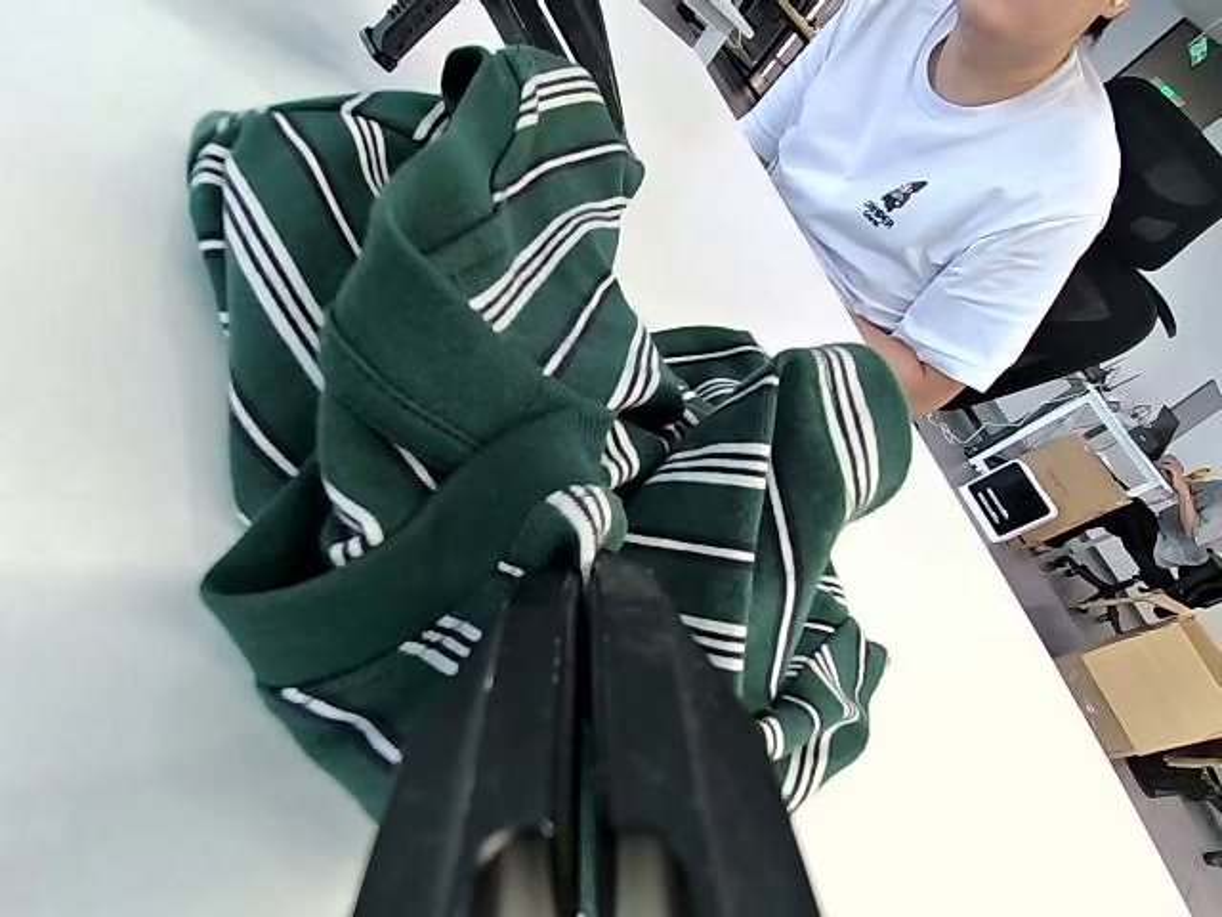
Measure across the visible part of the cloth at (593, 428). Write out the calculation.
Actual span ≈ 15.4 cm
Opposite edges: (232, 437), (907, 422)
Apparent span = sqrt((907 - 232)^2 + (437 - 422)^2) = 675 px
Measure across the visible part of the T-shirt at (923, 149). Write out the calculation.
Actual span ≈ 44.0 cm
Opposite edges: (797, 59), (1076, 259)
Apparent span = sqrt((1076 - 797)^2 + (259 - 59)^2) = 343 px
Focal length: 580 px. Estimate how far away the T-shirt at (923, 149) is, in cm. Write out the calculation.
Distance from the camera = focal length * actual span / apparent span = 580 * 44.0 / 343 = 74.4 cm
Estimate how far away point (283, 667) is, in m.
0.11
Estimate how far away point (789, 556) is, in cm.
13.3
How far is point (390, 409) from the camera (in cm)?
10.5
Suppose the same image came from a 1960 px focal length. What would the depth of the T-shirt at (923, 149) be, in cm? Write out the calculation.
Distance from the camera = focal length * actual span / apparent span = 1960 * 44.0 / 343 = 251.4 cm
